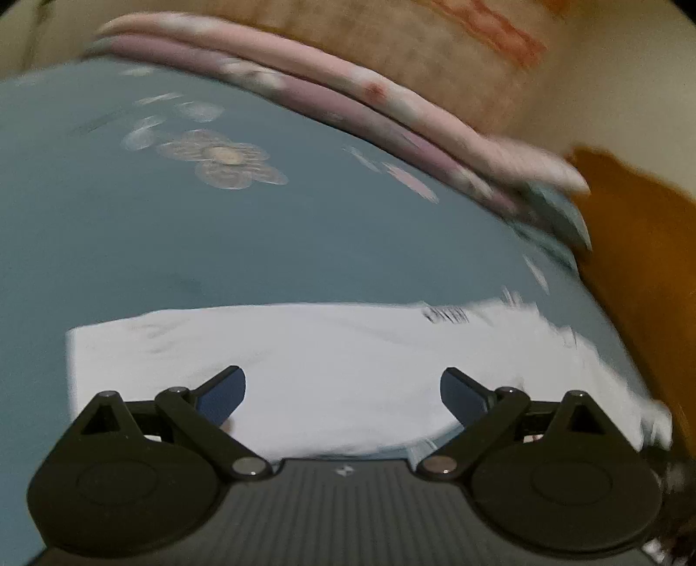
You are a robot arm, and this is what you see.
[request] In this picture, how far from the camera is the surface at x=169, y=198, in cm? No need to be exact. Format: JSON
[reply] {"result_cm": 27}
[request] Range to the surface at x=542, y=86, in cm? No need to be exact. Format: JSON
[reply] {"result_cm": 183}
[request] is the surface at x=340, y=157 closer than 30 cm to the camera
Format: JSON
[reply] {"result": false}
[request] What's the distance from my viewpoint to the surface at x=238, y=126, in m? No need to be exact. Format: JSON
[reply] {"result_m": 0.49}
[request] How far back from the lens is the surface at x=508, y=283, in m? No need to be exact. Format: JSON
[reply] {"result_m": 0.57}
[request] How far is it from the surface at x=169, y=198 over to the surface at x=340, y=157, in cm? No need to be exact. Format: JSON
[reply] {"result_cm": 42}
